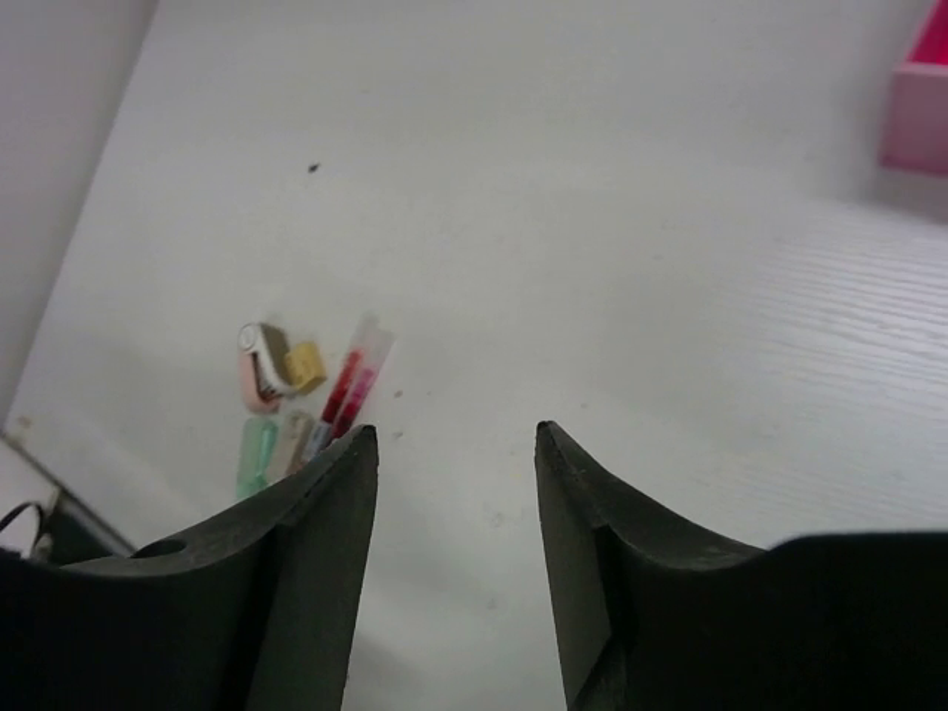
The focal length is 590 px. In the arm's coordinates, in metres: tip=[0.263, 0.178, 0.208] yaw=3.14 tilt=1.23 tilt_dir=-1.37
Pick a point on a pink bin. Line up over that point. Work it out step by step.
Pink bin: pixel (916, 126)
Going straight down, the gripper lands at: (644, 486)
Gap right in the picture ≈ 0.137 m
Gap up in the picture ≈ 0.132 m
Picture right, in the arm's axes = (cos(yaw), sin(yaw)) = (cos(3.14), sin(3.14)) = (-1.000, 0.002)
Picture up, in the arm's axes = (-sin(yaw), cos(yaw)) = (-0.002, -1.000)
Move = gap right · picture right + gap up · picture up = 0.137 · (-1.000, 0.002) + 0.132 · (-0.002, -1.000) = (-0.137, -0.132) m
New position = tip + move = (0.263, 0.178) + (-0.137, -0.132) = (0.126, 0.046) m
Length of the move = √((-0.137)² + (-0.132)²) = 0.190 m
Already lined up (within 0.02 m)? 0.190 ≥ 0.02, so no
